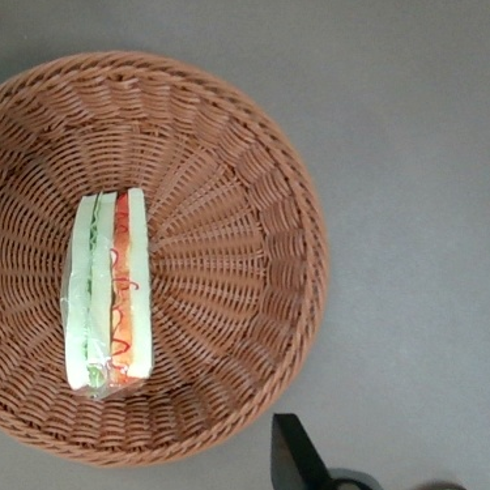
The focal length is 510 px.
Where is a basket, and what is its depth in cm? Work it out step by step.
Location: (82, 124)
Edges: (118, 52), (118, 465)
Size in the image = 465 - 52 = 413 px
True size ~ 29.1 cm
Distance from the camera = focal length * true size / size in the image = 510 * 29.1 / 413 = 35.9 cm
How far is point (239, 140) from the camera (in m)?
0.351
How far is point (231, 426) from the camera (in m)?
0.371
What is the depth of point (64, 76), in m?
0.332
